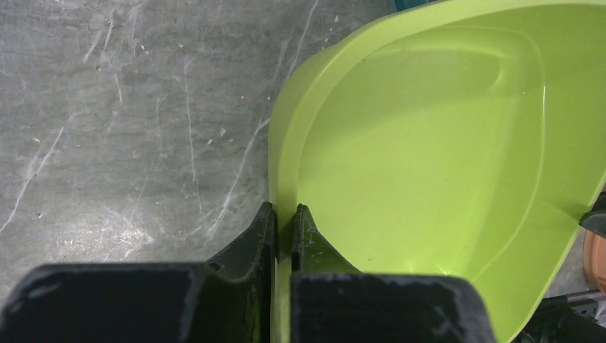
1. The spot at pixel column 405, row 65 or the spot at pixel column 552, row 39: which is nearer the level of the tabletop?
spot at pixel column 405, row 65
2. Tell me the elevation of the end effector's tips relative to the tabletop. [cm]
12.9
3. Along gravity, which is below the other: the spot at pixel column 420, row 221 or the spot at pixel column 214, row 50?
spot at pixel column 214, row 50
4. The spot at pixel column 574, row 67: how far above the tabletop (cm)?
12.2
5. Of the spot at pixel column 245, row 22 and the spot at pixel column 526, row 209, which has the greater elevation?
spot at pixel column 526, row 209
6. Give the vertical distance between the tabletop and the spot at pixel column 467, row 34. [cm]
10.7
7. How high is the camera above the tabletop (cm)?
26.4
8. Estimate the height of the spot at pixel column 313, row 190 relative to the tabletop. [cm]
7.7
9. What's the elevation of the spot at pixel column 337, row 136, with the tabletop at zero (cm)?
8.6
